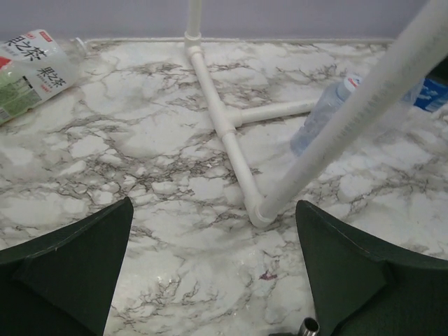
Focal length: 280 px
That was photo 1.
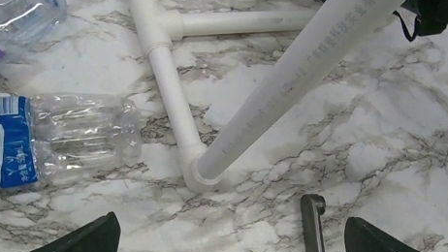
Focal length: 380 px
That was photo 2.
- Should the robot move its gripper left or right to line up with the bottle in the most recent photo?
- left
